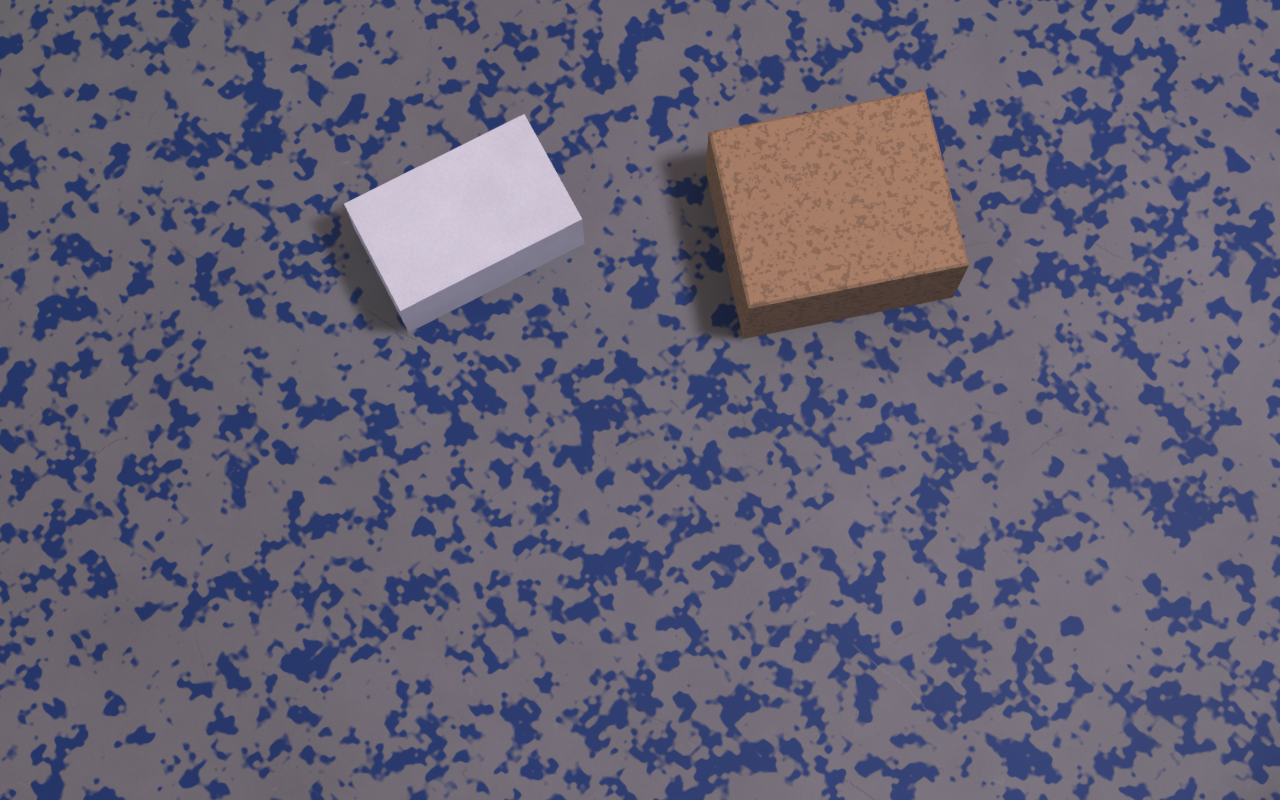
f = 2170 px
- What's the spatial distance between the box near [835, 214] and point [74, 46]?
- About 24.8 centimeters.
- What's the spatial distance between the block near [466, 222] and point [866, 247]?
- About 11.9 centimeters.
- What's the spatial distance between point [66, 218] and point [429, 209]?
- About 11.8 centimeters.
